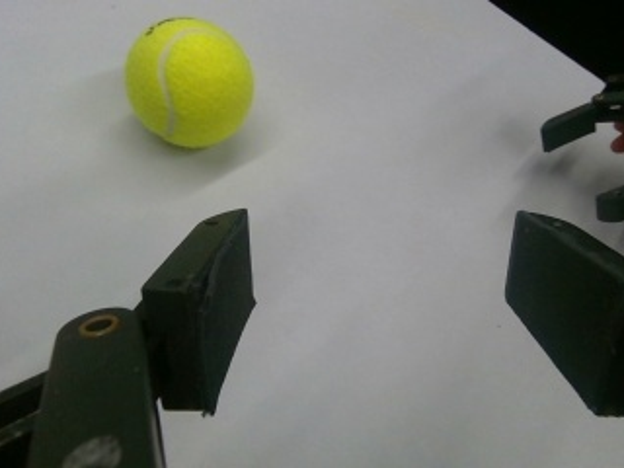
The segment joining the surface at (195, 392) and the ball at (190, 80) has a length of seven inches.
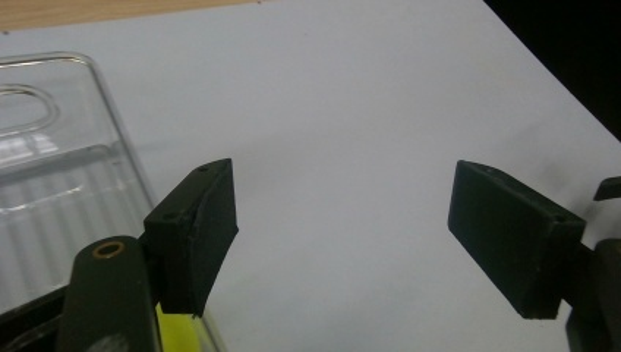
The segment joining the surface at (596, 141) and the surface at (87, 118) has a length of twenty-three inches.
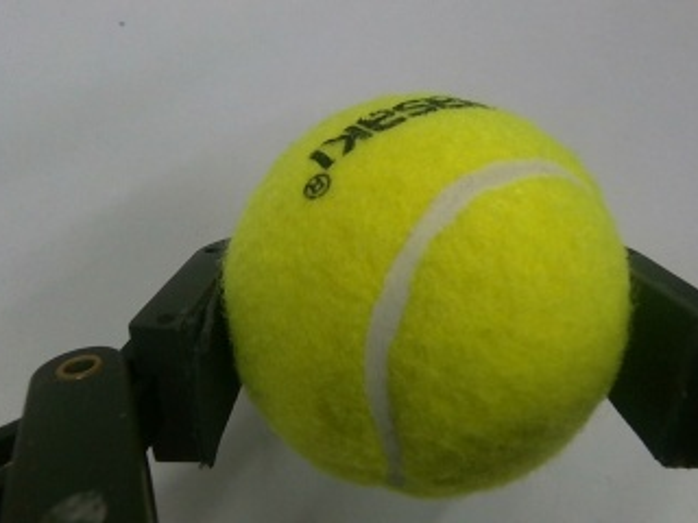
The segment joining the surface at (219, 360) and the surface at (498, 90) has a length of six inches.
